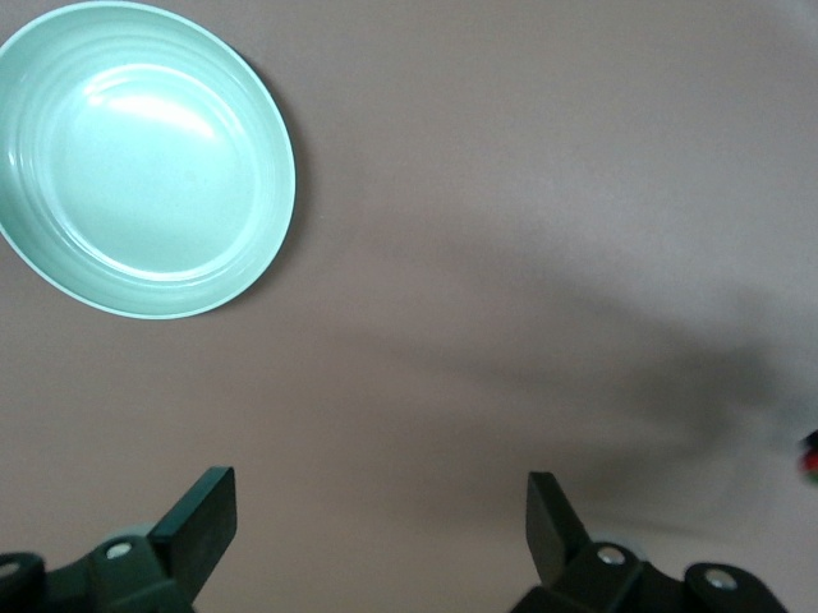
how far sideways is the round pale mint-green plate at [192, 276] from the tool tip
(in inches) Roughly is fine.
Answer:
6 in left
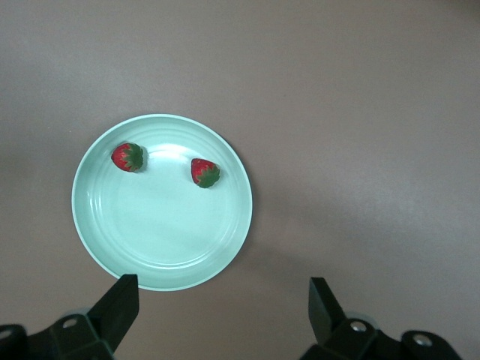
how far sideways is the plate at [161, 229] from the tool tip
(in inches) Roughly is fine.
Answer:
3 in left
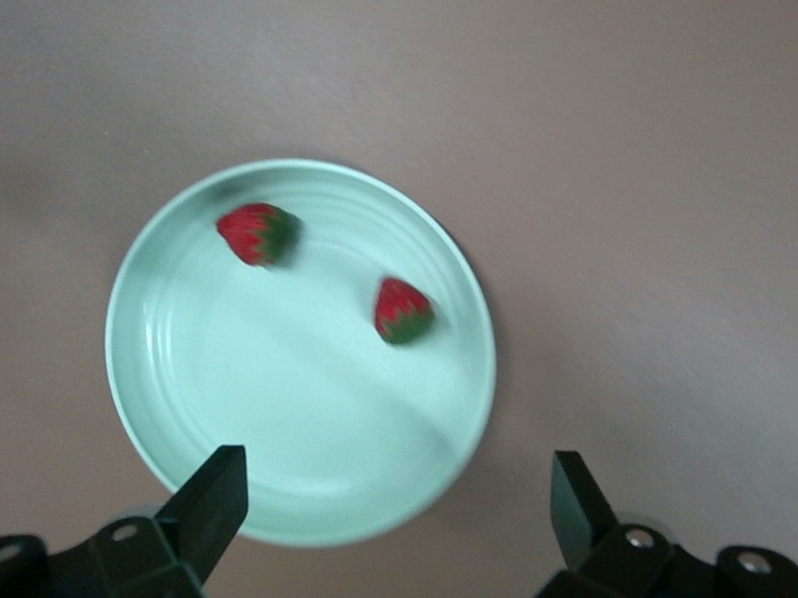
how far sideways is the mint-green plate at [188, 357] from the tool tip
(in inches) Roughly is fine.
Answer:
5 in left
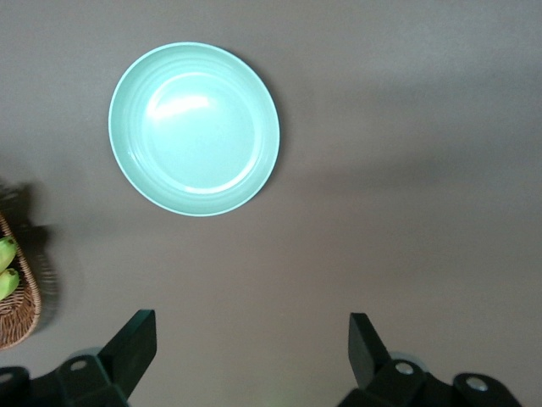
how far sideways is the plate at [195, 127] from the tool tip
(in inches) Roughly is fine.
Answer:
3 in left
